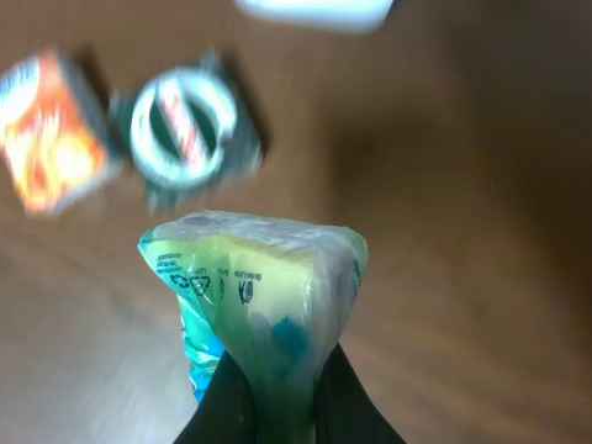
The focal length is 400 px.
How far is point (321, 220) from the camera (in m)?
0.23
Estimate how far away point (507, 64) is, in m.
0.23
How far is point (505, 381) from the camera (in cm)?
21.6
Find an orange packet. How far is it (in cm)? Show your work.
Location: (40, 112)
Edges: (14, 67), (83, 194)
Apparent size = sqrt((83 - 14)^2 + (194 - 67)^2) = 145 px
Real size: about 7.7 cm
Depth = focal length * real size / apparent size = 400 * 7.7 / 145 = 21.2 cm
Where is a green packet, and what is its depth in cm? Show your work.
Location: (190, 133)
Edges: (132, 154), (246, 107)
Apparent size = sqrt((246 - 132)^2 + (154 - 107)^2) = 123 px
Real size: about 6.6 cm
Depth = focal length * real size / apparent size = 400 * 6.6 / 123 = 21.5 cm
